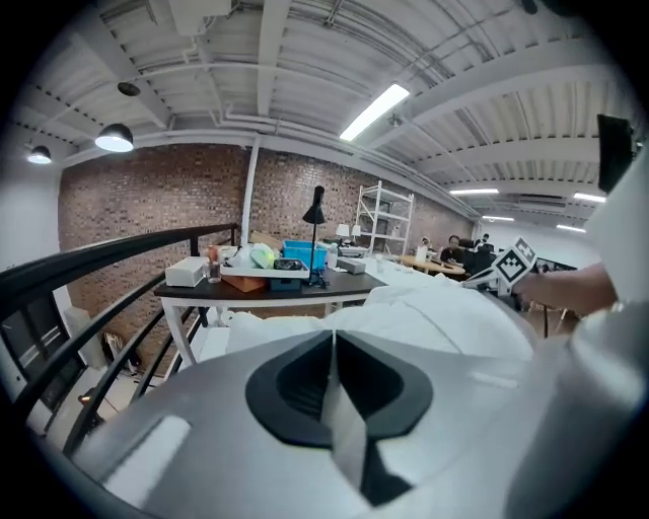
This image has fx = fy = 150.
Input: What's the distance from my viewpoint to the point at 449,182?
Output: 3650 mm
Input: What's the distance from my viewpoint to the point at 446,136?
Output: 1872 mm
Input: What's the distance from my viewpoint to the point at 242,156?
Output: 2196 mm
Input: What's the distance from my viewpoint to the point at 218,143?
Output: 1968 mm
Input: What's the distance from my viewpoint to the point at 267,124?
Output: 1873 mm
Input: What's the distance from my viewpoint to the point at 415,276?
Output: 1148 mm
